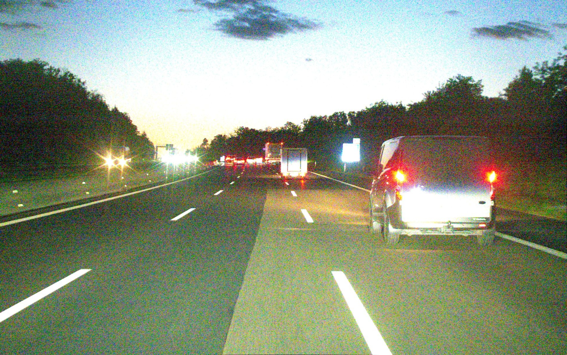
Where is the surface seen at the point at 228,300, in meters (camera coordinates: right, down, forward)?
(-0.60, 1.40, 11.27)

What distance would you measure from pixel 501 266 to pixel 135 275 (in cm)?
550

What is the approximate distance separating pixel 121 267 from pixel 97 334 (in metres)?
5.53

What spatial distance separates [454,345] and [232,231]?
1338cm

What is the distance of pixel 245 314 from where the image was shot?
10155mm

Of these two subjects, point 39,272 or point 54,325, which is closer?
point 54,325

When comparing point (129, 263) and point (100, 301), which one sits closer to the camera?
point (100, 301)

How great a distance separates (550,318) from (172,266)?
6.21 meters

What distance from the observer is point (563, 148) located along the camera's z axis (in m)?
52.3

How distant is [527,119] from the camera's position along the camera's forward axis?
7468cm

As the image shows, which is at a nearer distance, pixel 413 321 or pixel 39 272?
pixel 413 321

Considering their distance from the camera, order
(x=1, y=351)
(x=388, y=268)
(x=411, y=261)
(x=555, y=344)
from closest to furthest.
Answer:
1. (x=1, y=351)
2. (x=555, y=344)
3. (x=388, y=268)
4. (x=411, y=261)

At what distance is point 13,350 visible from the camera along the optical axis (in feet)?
26.6

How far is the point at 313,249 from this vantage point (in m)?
17.5

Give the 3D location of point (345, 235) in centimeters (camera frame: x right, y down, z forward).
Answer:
(134, 126, 2104)

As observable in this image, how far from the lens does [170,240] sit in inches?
758

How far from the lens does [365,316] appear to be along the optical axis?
10.2m

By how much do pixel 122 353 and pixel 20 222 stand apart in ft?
54.5

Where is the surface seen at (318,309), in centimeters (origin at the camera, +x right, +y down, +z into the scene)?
(39, 141, 1062)

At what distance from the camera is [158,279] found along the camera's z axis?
42.6 feet

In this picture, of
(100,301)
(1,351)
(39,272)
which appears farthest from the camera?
(39,272)

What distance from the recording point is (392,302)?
11.1 metres

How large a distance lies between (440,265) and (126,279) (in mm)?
4980
